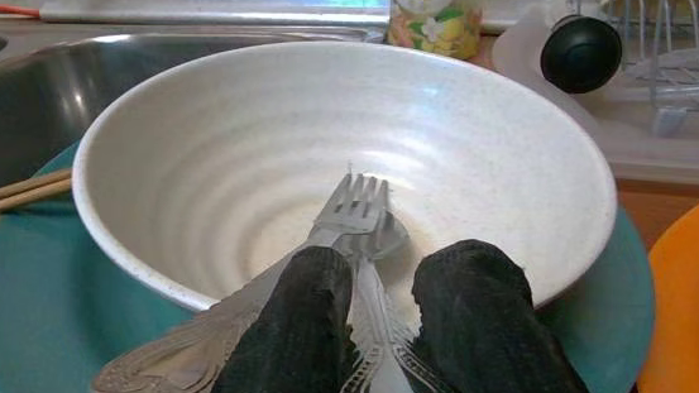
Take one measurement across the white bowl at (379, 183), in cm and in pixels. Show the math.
Actual size ≈ 15.4 cm
Edge pixels: (75, 161), (616, 201)
Apparent size = √((616 - 75)² + (201 - 161)²) = 542 px
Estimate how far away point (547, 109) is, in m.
0.184
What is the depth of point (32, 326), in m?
0.159
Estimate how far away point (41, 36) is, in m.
0.570
